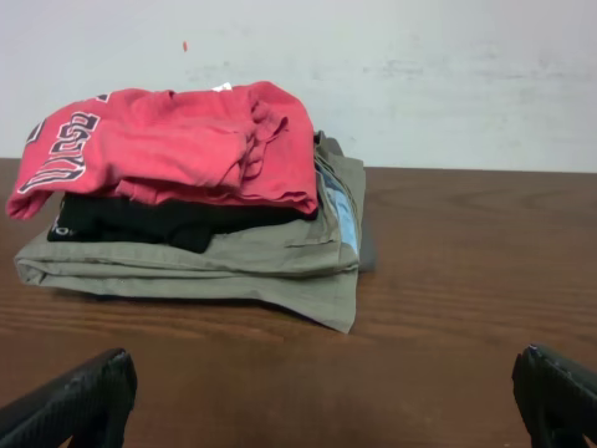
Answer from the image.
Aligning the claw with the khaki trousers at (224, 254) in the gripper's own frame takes 8.5 cm left and 9.7 cm down.
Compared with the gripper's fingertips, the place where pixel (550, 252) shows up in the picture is higher.
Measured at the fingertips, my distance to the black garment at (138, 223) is 28.0 cm.
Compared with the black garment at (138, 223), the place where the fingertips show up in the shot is lower.
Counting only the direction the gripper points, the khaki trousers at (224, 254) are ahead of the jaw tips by 21.9 cm.
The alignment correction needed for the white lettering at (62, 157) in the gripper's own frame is 22.3 cm left and 2.6 cm down.
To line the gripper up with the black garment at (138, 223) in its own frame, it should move 15.3 cm left and 7.1 cm down.
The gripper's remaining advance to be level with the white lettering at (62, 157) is 25.7 cm.
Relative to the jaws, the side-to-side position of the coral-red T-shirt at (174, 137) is 12.9 cm left.
